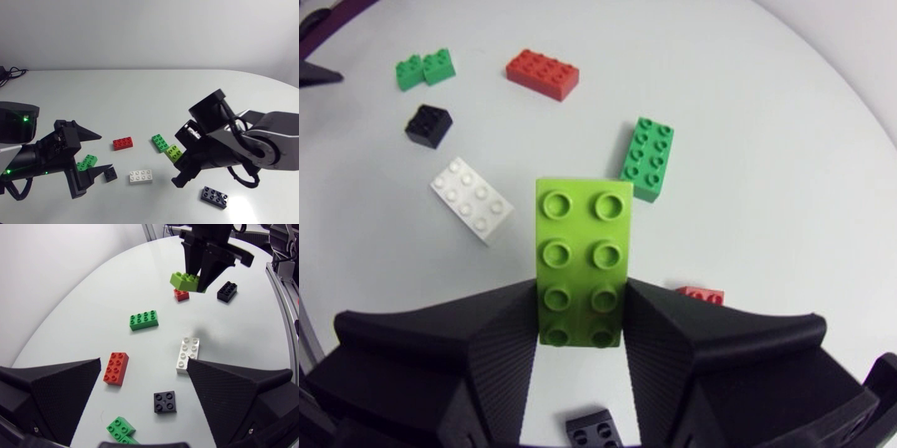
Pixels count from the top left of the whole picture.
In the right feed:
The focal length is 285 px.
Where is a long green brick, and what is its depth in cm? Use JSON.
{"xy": [648, 158], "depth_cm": 20.7}
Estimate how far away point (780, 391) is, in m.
0.033
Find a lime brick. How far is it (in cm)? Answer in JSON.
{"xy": [584, 254], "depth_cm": 9.7}
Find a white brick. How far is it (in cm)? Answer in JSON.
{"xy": [476, 198], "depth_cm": 18.7}
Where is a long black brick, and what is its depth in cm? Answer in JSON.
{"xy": [598, 427], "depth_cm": 14.5}
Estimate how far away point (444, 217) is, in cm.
20.1
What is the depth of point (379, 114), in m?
0.232
